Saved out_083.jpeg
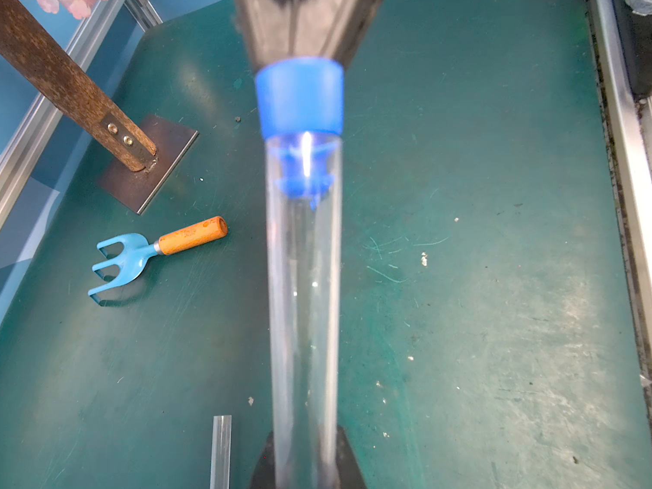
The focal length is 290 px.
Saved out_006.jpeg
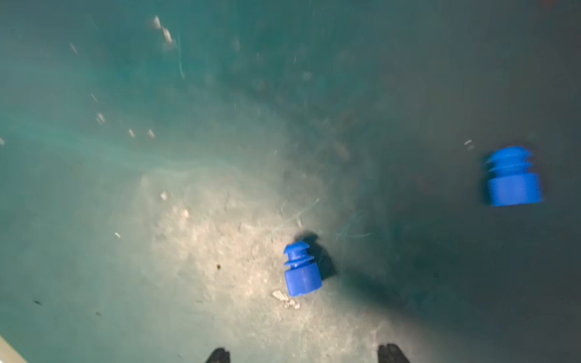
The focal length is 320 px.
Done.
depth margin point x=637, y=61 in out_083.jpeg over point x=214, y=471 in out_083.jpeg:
5 cm
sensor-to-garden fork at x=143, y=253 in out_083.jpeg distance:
31 cm
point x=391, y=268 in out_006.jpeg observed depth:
14 cm
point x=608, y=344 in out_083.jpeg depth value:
20 cm
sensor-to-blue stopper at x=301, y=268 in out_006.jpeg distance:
14 cm
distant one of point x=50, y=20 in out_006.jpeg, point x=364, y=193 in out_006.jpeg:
point x=50, y=20 in out_006.jpeg
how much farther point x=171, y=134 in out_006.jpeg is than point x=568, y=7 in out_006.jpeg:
4 cm
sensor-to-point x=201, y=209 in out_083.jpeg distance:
35 cm
